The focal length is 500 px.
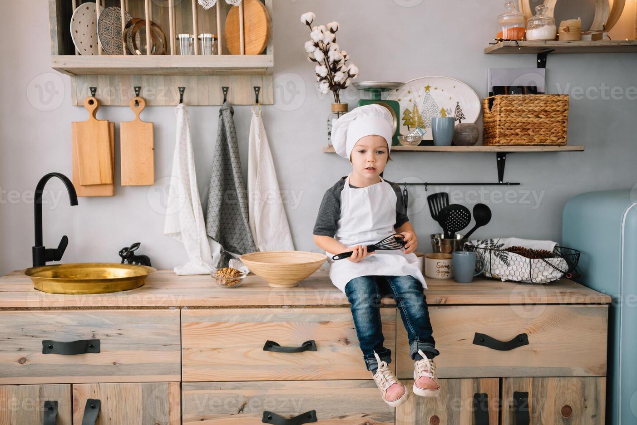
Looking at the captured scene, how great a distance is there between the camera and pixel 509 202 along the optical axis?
209 centimetres

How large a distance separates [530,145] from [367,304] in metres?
0.91

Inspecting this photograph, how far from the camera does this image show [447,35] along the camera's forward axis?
6.64ft

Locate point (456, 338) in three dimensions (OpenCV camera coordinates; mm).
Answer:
(448, 409, 1613)

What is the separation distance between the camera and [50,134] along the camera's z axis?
1994mm

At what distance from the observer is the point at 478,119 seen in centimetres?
204

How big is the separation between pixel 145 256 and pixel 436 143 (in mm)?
1226

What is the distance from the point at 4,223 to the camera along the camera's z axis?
6.62 feet

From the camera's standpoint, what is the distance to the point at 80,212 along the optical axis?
2.03 metres

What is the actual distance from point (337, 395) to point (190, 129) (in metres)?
1.16

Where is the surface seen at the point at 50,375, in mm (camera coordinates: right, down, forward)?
(-849, 517, 1571)

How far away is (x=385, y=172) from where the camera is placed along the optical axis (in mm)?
2045

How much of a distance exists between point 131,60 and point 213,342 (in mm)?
1028

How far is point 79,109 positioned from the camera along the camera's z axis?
1.99 m

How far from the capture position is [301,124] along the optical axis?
6.66ft

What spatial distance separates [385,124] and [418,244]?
25.2 inches

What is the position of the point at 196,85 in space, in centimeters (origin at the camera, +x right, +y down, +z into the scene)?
(-49, -51, 199)

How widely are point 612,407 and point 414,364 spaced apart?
0.68 metres

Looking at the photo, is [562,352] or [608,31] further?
[608,31]

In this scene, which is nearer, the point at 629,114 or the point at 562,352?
the point at 562,352
